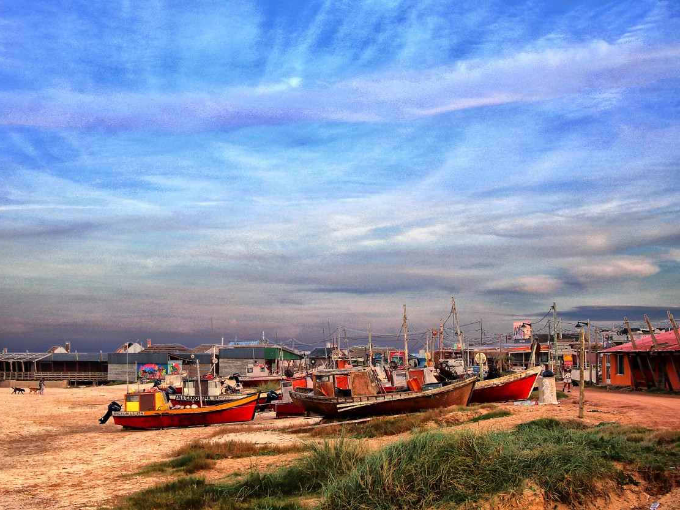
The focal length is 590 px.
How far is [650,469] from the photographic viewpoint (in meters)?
13.2

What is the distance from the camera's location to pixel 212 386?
117ft

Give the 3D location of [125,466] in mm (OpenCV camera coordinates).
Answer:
(-7377, 7258, 20274)

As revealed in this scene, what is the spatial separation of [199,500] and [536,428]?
29.1 feet

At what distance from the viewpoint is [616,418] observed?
69.9 feet

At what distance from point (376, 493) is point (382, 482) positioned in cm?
22

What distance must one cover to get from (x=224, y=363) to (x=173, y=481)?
6074cm

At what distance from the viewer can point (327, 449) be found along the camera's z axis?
14.2 metres

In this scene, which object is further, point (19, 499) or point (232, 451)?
point (232, 451)

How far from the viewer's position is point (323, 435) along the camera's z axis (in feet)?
72.3

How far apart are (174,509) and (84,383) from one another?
68.9 meters

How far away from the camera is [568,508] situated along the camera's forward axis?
11.3 m

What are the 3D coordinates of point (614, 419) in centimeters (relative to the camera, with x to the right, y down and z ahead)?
(959, 576, 2096)

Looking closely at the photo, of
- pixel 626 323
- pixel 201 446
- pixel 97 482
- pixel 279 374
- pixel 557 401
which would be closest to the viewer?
pixel 97 482

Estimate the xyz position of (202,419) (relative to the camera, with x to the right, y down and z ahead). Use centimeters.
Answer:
(-759, 912, 3276)

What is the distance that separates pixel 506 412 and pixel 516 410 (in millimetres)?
973

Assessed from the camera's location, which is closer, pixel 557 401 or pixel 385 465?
pixel 385 465

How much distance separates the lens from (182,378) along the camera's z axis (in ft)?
130

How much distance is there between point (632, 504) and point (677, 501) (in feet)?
2.75

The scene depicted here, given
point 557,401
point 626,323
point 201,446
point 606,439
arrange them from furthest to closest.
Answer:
point 626,323
point 557,401
point 201,446
point 606,439

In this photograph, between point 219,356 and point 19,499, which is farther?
point 219,356

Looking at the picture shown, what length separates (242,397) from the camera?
33829 mm

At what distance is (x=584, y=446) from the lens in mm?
13077
